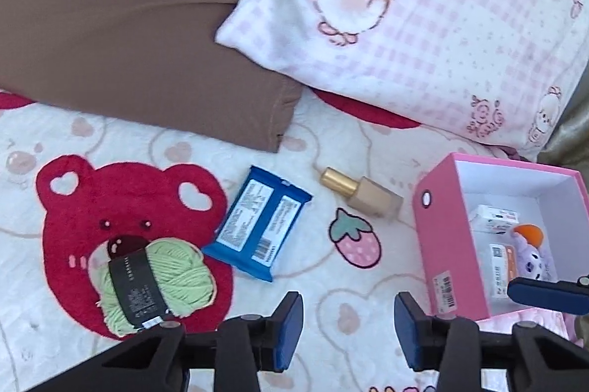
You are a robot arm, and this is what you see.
**Question:** If the camera image were flipped horizontally, on which side of the blue snack packet at (257,223) would the green yarn ball at (158,285) appear, left or right?
A: left
B: right
**Answer:** B

**Question:** If a robot misplaced the purple toy at (532,255) onto the gold-capped perfume bottle at (361,196)'s location, which direction in the image fixes it, left or right?
A: left
B: right
**Answer:** B

**Question:** Using column numbers that increase to the right, is the column of the gold-capped perfume bottle at (361,196) the smaller number compared with the green yarn ball at (158,285)?
A: yes
B: no
**Answer:** B

**Question:** If the green yarn ball at (158,285) were picked up and set down right beside the gold-capped perfume bottle at (361,196), would it have moved mostly away from the camera or toward the camera?
A: away from the camera
B: toward the camera
**Answer:** A

**Question:** If a point cloud filter discards everything beyond a cutoff distance, which of the green yarn ball at (158,285) or the gold-capped perfume bottle at (361,196) could survive while the other is cut?
A: the gold-capped perfume bottle
B: the green yarn ball
**Answer:** B

**Question:** Which side of the purple toy at (532,255) would you tap to send it toward the middle of the picture, left or right?
A: left
B: right
**Answer:** B

